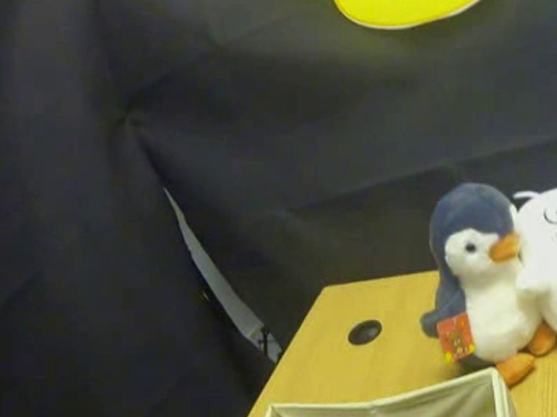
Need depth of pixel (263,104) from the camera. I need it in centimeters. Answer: 84.6 cm.
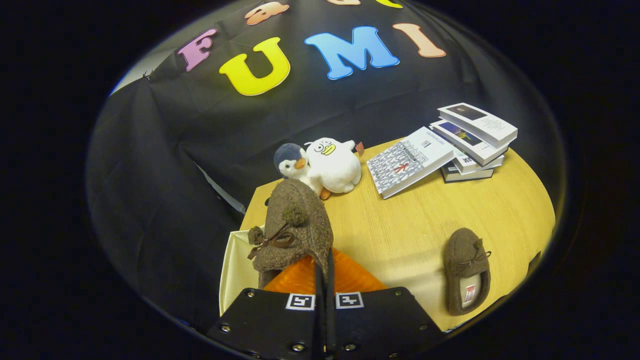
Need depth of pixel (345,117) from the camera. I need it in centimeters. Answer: 68.7 cm.
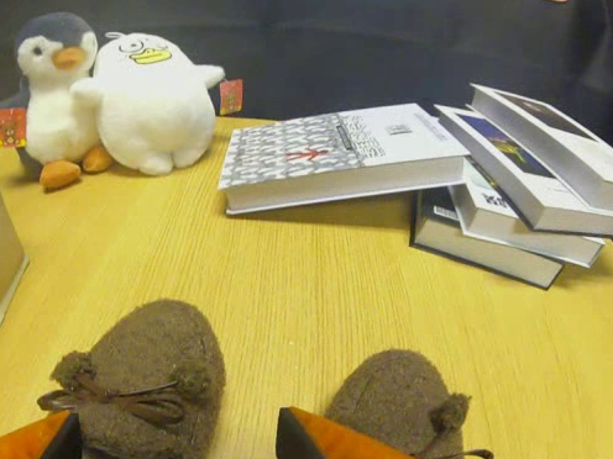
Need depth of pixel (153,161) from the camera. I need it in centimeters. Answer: 43.7 cm.
